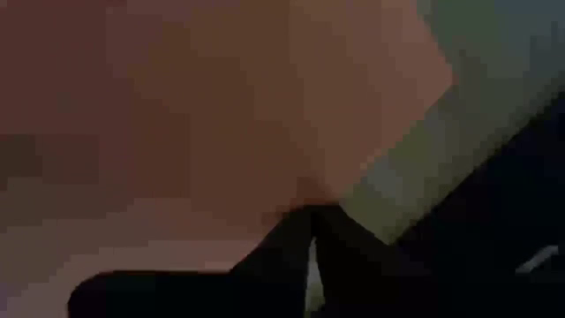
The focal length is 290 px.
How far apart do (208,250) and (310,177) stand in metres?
0.04

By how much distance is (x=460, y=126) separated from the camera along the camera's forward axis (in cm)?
11.4

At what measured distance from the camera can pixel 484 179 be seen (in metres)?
0.13

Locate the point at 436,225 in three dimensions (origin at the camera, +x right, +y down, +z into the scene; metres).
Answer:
(0.071, 0.030, 0.132)

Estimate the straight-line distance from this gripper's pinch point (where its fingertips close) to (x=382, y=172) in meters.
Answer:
0.03

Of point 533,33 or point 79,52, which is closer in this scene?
point 79,52

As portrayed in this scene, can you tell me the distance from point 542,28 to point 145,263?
16.1 centimetres

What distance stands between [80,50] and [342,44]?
0.07m

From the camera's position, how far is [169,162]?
83 mm

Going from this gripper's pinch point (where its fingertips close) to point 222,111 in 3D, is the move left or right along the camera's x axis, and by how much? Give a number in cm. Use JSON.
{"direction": "left", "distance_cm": 2.7}

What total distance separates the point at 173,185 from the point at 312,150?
0.04m

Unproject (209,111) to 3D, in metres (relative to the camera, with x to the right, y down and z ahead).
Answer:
(-0.020, -0.013, 0.079)

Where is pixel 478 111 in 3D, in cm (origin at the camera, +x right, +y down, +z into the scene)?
(7.8, -1.9, 11.3)

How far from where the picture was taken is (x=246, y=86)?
79mm

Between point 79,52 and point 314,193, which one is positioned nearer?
point 79,52

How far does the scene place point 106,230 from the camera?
0.09m

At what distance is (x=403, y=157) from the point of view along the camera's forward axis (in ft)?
0.37

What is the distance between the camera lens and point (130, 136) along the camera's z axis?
0.08 metres

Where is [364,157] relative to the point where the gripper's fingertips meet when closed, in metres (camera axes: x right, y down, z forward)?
(0.019, -0.019, -0.006)

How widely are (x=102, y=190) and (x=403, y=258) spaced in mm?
81

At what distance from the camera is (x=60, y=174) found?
0.08 meters

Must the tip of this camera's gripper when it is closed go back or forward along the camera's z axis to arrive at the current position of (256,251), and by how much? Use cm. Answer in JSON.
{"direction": "back", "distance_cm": 4.4}

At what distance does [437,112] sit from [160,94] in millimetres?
95

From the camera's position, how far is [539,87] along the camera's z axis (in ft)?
0.38

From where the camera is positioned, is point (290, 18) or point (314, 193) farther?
point (314, 193)
